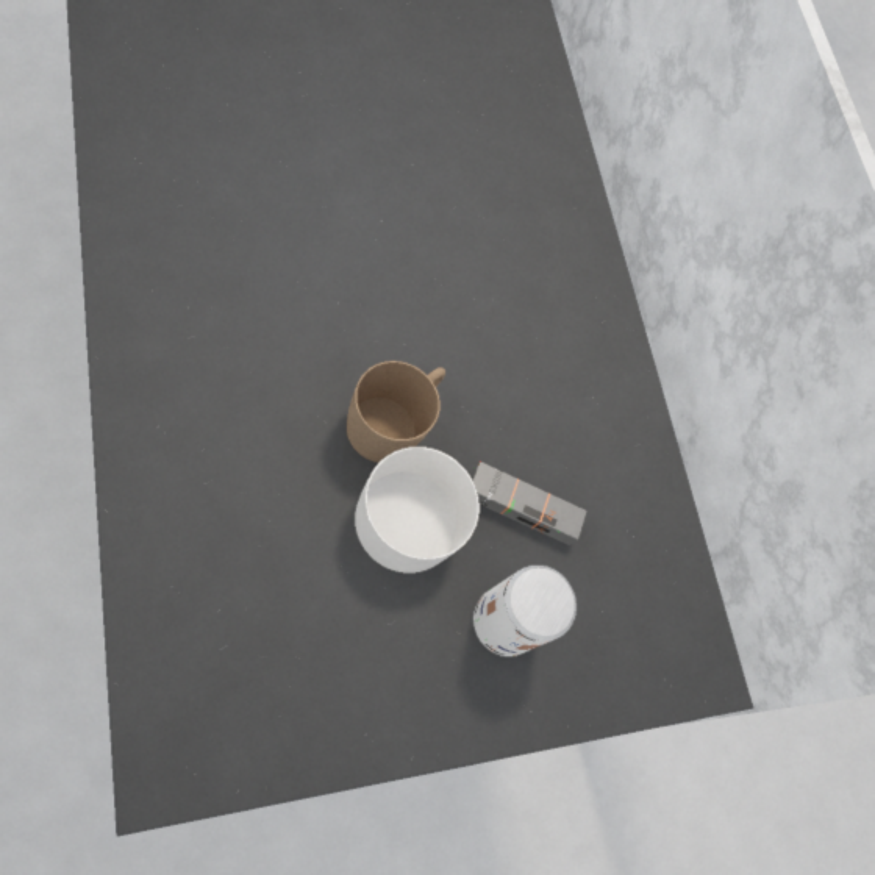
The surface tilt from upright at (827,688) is 0°.
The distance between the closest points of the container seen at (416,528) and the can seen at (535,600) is 0.055 m.
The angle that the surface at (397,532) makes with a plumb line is 90°.
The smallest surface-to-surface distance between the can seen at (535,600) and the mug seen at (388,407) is 0.170 m.
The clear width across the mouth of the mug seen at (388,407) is 0.088 m.
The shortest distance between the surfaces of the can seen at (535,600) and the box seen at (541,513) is 0.076 m.
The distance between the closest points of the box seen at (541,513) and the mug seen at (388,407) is 0.071 m.
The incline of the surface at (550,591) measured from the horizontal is 0°.
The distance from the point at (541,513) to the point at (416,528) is 0.141 m.
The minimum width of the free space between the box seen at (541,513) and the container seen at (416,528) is 0.014 m.
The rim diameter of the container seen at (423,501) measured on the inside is 0.117 m.
